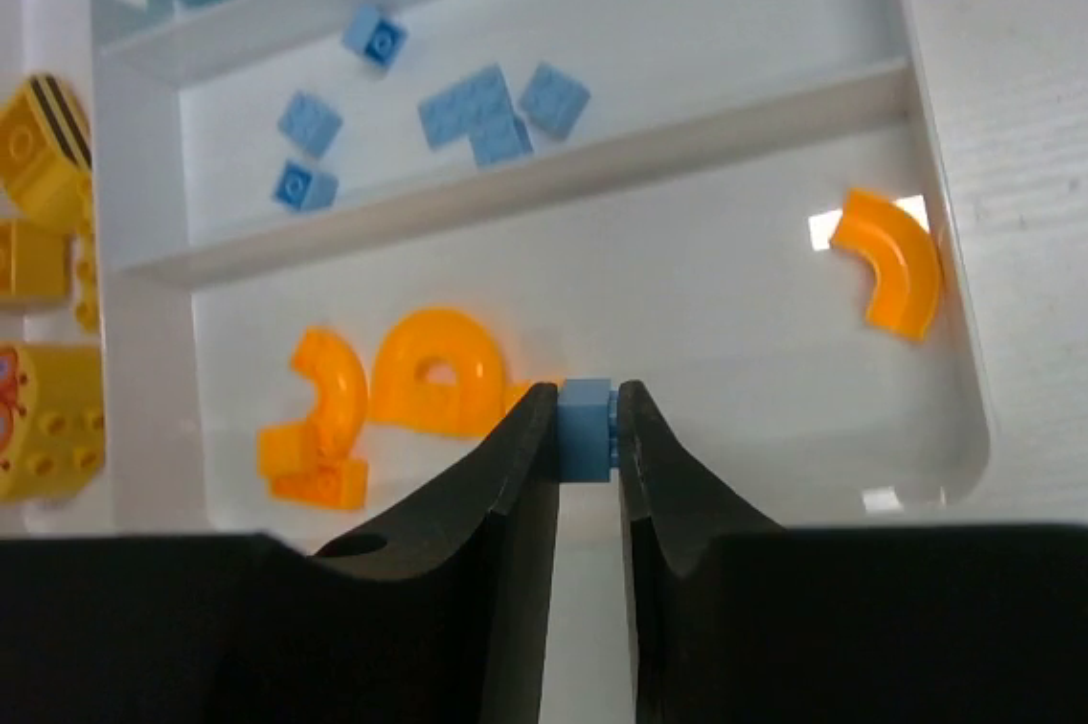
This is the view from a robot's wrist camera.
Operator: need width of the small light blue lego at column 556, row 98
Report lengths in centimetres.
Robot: 1.8
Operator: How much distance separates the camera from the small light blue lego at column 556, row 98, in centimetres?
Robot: 22.9
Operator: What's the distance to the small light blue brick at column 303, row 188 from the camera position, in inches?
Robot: 10.1
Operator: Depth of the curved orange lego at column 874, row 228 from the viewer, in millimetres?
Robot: 198
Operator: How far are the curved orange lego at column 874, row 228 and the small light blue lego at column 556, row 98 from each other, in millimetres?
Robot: 100
